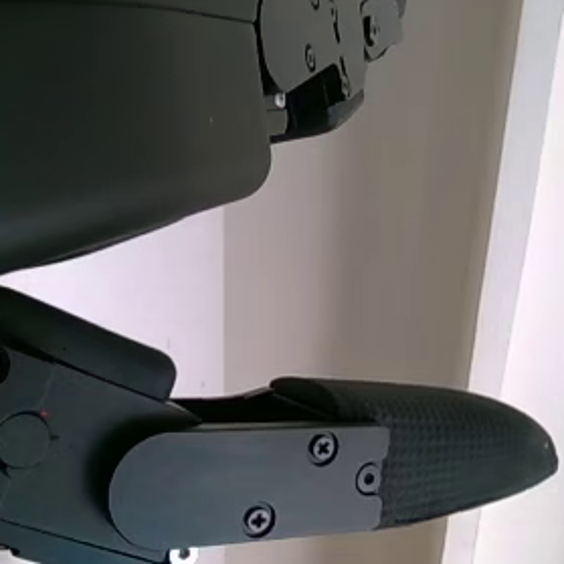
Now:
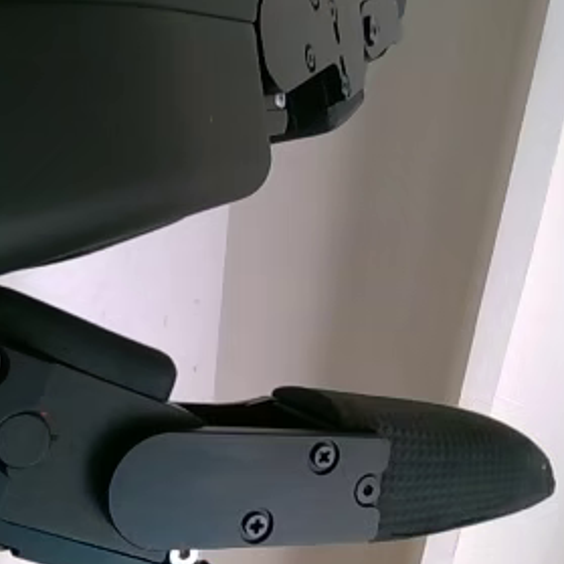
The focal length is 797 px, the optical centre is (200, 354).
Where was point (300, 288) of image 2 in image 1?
[299, 290]
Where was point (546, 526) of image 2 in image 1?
out of view
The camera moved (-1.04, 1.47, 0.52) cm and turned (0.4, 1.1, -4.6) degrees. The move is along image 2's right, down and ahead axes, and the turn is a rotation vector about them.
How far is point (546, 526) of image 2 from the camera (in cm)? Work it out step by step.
In image 1: out of view, so can't triangulate
Depth by eye ≈ 77.8 cm
